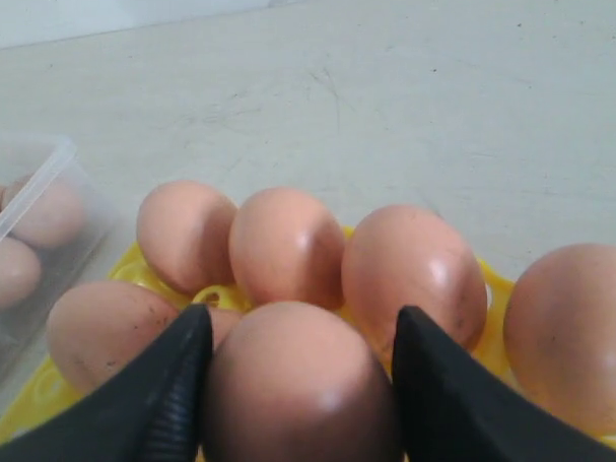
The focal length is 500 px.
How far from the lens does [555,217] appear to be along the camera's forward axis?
21.1cm

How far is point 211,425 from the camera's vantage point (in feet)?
0.31

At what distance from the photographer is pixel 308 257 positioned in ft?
0.54

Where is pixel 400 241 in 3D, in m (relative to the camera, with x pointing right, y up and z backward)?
(0.027, -0.003, -0.145)

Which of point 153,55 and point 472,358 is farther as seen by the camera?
point 153,55

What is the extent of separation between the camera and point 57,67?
0.52m

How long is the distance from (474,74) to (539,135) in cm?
6.4

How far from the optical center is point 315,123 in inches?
12.22

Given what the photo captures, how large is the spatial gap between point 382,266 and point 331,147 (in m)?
0.16

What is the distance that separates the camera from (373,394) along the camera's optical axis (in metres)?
0.09

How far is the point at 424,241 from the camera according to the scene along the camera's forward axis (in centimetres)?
14.4

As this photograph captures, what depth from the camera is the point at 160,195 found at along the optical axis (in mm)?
198

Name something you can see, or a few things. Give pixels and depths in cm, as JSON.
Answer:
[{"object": "brown egg", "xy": [299, 392], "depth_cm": 8.8}]

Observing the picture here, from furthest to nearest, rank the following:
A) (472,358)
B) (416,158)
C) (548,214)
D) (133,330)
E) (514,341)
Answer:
(416,158)
(548,214)
(133,330)
(514,341)
(472,358)

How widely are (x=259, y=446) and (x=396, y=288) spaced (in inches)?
2.63

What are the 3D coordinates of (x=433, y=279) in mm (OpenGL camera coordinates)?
(35, -14, -140)

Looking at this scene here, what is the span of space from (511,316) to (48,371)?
6.79 inches
